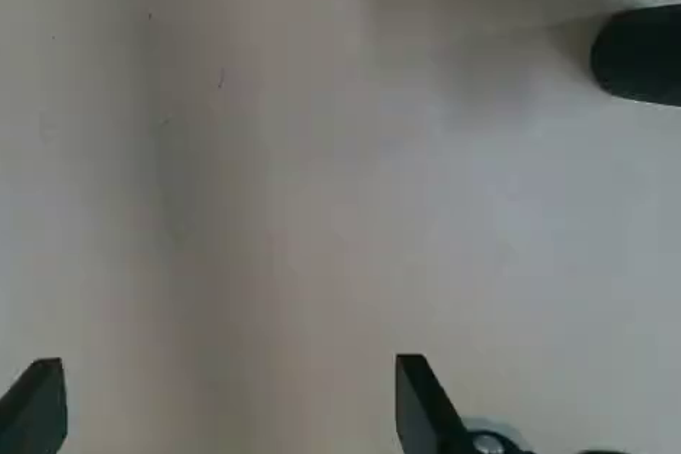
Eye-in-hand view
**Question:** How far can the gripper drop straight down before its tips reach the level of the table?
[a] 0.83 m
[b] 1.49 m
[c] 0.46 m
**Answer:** [c] 0.46 m

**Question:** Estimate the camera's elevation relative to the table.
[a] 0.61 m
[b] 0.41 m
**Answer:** [a] 0.61 m

